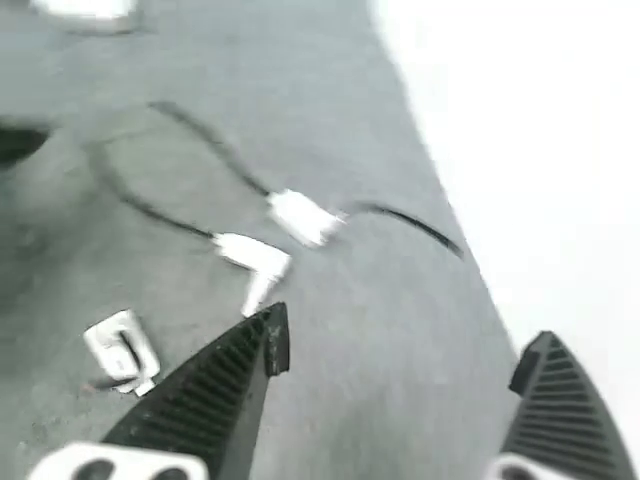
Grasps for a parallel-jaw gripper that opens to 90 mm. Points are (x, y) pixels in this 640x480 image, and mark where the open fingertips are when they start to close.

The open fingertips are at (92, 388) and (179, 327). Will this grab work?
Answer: Yes

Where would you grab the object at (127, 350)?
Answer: [[113, 376], [161, 336]]

